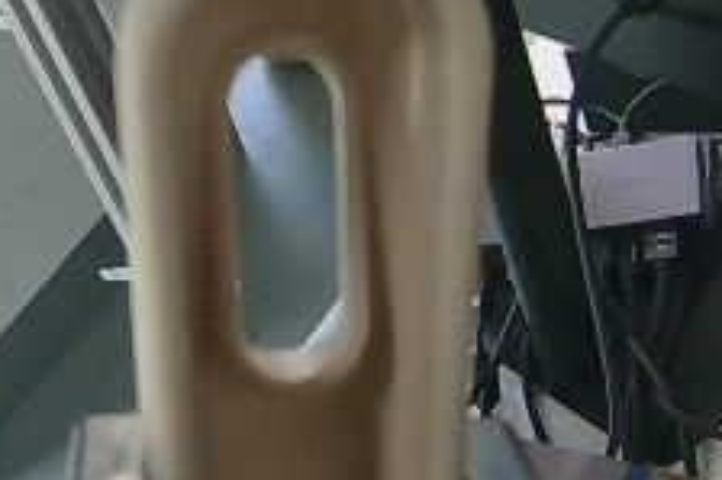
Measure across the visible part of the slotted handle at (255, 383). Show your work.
Actual span ≈ 2.9 cm
Opposite edges: (140, 383), (465, 383)
Apparent span = 465 − 140 = 325 px
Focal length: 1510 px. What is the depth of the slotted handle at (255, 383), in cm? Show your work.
Distance = focal length × actual span ÷ apparent span = 1510 × 2.9 ÷ 325 = 13.5 cm
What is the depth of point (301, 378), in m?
0.137
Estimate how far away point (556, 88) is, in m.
0.996
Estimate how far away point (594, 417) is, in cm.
78.0
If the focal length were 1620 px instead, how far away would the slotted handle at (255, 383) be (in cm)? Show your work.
Distance = focal length × actual span ÷ apparent span = 1620 × 2.9 ÷ 325 = 14.5 cm
